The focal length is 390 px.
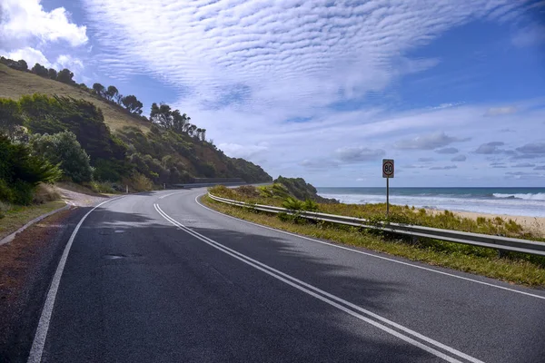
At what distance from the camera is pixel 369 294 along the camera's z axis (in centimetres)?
623

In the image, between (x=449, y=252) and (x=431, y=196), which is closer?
(x=449, y=252)

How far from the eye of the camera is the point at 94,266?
26.1 ft

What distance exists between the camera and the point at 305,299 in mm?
5961

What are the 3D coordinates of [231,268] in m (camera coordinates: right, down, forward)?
(-0.85, 1.79, 8.09)

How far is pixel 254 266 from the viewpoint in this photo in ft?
27.2

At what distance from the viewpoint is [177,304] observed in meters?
5.63

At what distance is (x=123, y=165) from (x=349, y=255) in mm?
46547

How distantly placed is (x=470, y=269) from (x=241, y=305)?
17.7ft

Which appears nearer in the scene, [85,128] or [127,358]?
[127,358]

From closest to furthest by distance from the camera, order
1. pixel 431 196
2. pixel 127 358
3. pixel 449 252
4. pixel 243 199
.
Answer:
pixel 127 358 → pixel 449 252 → pixel 243 199 → pixel 431 196

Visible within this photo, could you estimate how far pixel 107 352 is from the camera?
4.05 m

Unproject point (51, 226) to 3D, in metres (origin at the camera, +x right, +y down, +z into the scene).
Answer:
(-7.84, 1.59, 13.88)

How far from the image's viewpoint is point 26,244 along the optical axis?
996 centimetres

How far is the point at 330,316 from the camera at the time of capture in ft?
17.0

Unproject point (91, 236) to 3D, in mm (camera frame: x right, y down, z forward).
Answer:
(-5515, 1673, 11914)

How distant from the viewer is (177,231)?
13.8m

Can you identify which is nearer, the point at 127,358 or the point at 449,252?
the point at 127,358

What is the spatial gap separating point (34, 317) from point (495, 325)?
5844 millimetres

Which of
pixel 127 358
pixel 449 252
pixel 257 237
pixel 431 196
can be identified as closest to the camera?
pixel 127 358

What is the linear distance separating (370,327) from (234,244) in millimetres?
6900

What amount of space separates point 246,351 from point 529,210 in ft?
136

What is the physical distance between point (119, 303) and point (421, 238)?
873cm
